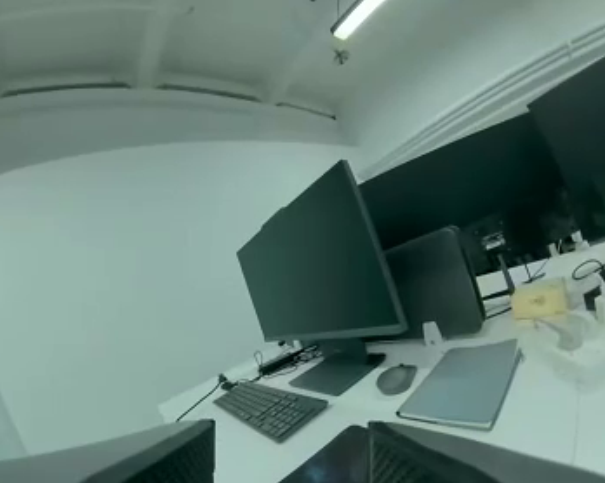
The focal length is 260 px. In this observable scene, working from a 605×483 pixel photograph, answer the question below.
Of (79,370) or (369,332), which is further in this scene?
(79,370)

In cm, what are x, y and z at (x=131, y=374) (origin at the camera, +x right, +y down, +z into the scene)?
(-105.7, 77.7, 126.7)

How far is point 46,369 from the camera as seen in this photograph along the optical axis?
99.5 centimetres

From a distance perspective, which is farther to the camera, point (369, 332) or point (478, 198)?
point (478, 198)

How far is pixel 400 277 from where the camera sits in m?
0.614

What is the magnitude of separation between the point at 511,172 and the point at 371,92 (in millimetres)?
3357

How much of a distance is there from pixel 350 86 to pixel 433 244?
3.763 metres

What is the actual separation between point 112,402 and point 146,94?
9.001ft

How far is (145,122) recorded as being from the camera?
7.038 ft

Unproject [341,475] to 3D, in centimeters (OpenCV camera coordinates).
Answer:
(5.6, 29.2, 24.8)

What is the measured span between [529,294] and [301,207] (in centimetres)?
53.2

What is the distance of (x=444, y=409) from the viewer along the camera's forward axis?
299 mm

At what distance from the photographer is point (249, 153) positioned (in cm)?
261.1

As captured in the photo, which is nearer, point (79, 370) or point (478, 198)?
point (478, 198)

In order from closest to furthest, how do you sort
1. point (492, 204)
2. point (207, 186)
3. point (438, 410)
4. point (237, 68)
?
point (438, 410), point (492, 204), point (207, 186), point (237, 68)

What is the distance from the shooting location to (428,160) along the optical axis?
2.318ft

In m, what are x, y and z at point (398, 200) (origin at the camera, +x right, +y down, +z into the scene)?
(0.273, -0.121, 0.739)

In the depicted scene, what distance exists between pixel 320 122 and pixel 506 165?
3.399 meters

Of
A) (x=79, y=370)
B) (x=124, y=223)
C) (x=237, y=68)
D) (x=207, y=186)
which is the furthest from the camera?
(x=237, y=68)

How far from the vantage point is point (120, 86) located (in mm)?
2255

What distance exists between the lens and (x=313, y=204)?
1.761 feet

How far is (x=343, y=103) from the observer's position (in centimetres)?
383.7

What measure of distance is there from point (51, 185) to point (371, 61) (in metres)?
3.678
